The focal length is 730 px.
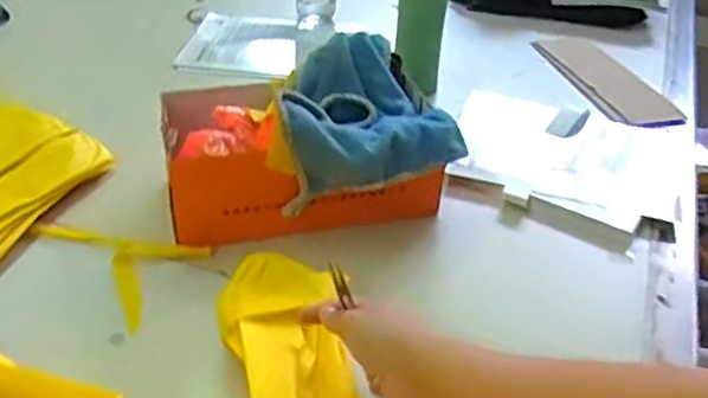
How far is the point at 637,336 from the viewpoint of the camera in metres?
0.765

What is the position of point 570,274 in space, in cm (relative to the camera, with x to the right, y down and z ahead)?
(24.4, 8.5, 82.0)

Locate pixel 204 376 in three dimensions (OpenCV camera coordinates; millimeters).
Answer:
(-140, 166, 679)

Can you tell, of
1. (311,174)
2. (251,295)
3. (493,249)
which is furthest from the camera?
(493,249)

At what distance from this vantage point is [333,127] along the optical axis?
2.490 feet

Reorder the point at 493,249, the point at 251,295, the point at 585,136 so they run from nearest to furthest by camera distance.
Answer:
the point at 251,295 → the point at 493,249 → the point at 585,136

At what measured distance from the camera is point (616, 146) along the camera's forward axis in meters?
1.112

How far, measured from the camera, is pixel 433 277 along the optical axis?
0.837 meters

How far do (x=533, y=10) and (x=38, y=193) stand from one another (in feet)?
3.371

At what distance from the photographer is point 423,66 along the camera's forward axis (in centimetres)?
115.1

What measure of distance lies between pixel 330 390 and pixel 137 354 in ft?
0.643

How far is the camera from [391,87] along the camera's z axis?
0.856m

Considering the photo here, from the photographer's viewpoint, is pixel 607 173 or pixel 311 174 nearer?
pixel 311 174

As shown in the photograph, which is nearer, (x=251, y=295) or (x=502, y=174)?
(x=251, y=295)

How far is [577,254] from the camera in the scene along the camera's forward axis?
0.828 m

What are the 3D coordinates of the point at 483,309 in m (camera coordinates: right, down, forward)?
(0.147, 0.126, 0.823)

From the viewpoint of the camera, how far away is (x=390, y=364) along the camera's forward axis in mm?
499

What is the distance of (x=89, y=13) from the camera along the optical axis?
1485 millimetres

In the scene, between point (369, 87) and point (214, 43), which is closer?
point (369, 87)

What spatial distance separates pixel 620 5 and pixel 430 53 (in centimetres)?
55.6

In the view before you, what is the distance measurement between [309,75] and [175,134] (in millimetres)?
181

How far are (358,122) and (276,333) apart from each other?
0.277 m

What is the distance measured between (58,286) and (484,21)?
1037 mm
